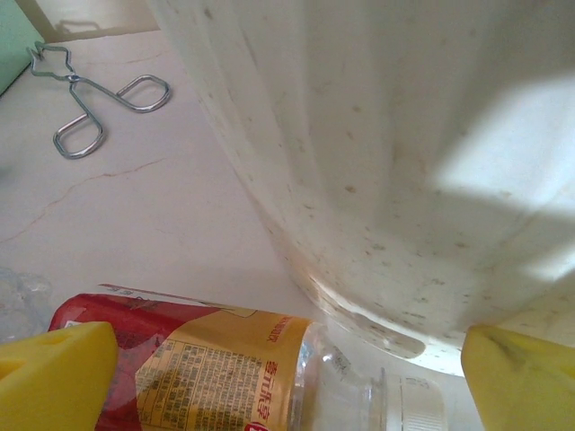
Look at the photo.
depth of the bin at (405, 162): 58mm
farther of pixel (112, 26) and the red-and-yellow label at (207, 368): Pixel (112, 26)
pixel (230, 285) range from camera: 183mm
farther from lens, pixel (31, 165) or pixel (154, 344): Pixel (31, 165)
pixel (267, 256) vs pixel (241, 44) depth delta: 131mm
camera range to pixel (282, 98): 62mm
straight-line distance the bin at (405, 162) to pixel (230, 285): 142mm
